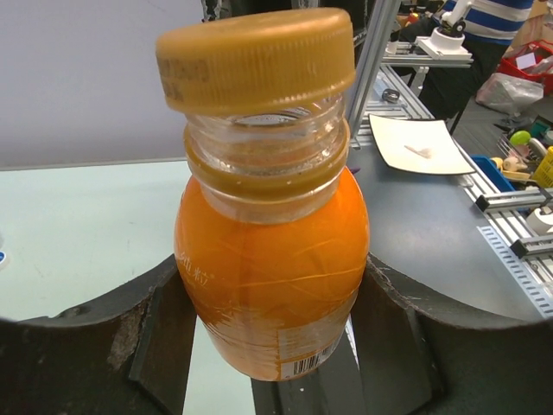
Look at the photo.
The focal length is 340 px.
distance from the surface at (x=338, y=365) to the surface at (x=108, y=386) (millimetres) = 464
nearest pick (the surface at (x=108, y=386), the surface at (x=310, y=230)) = surface at (x=108, y=386)
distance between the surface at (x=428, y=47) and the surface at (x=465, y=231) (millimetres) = 866
